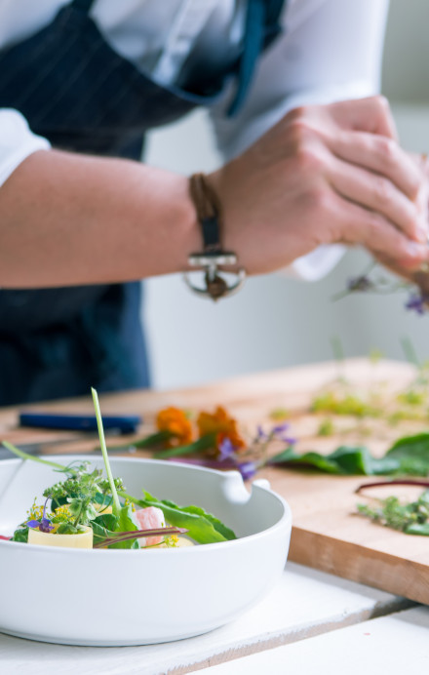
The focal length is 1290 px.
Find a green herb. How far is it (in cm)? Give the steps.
Pixel: (187, 519)
Edge pixels: (120, 493), (234, 538)
Size in pixels = sqrt((234 - 120)**2 + (538 - 493)**2) = 123 px
Physical size ~ 5.9 cm
Distance from the camera = focal length * physical size / size in pixels = 1290 * 5.9 / 123 = 61.9 cm
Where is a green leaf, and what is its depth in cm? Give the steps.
Pixel: (338, 461)
Edge pixels: (271, 457), (399, 465)
Size in pixels = sqrt((399 - 271)**2 + (465 - 457)**2) = 128 px
Physical size ~ 8.3 cm
Distance from the camera = focal length * physical size / size in pixels = 1290 * 8.3 / 128 = 83.6 cm
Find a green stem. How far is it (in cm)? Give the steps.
Pixel: (104, 454)
Edge pixels: (92, 387), (118, 515)
Size in pixels = sqrt((118 - 92)**2 + (515 - 387)**2) = 131 px
Physical size ~ 6.0 cm
Distance from the camera = focal length * physical size / size in pixels = 1290 * 6.0 / 131 = 59.1 cm
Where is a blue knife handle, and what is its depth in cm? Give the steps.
Pixel: (80, 421)
Edge pixels: (19, 419), (139, 423)
Size in pixels = sqrt((139 - 19)**2 + (423 - 419)**2) = 120 px
Physical size ~ 9.1 cm
Distance from the camera = focal length * physical size / size in pixels = 1290 * 9.1 / 120 = 97.8 cm
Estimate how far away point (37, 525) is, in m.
0.590
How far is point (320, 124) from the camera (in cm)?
90.9
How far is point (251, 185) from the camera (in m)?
0.899
